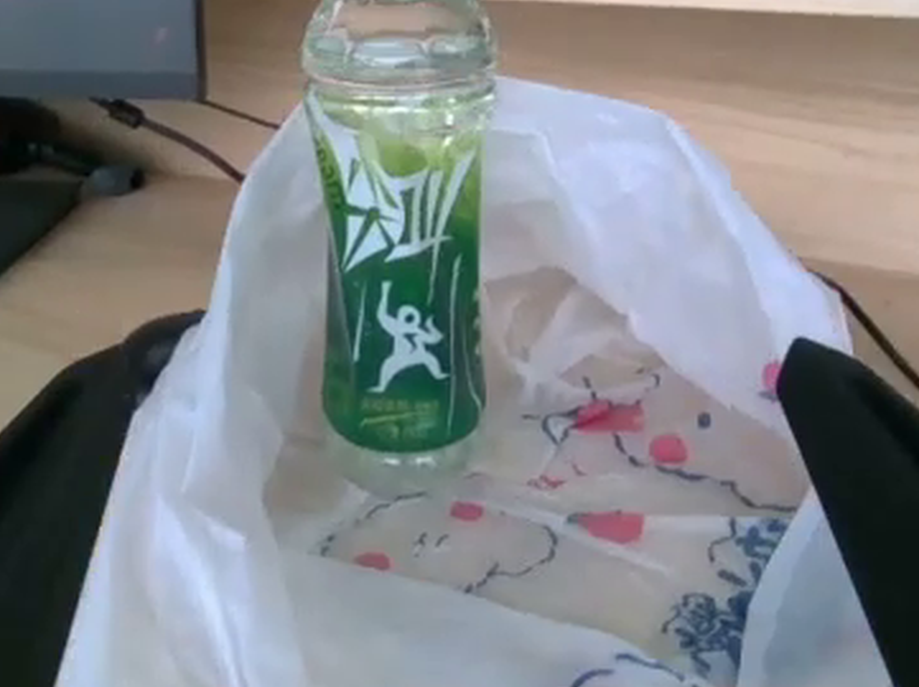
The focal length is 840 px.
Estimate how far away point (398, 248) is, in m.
0.293
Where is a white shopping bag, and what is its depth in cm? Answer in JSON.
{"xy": [553, 642], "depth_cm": 27.0}
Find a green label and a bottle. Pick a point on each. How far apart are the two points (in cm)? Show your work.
Green label: pixel (400, 179), depth ≈ 27.8 cm
Bottle: pixel (400, 44), depth ≈ 26.1 cm
Offset in the image plane ≈ 3.8 cm
Depth offset = 27.8 − 26.1 = 1.7 cm
Straight-line distance = √(offset in the image plane² + depth offset²) = √(3.8² + 1.7²) = 4.2 cm
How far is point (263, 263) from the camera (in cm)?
33.1
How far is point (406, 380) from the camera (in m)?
0.323
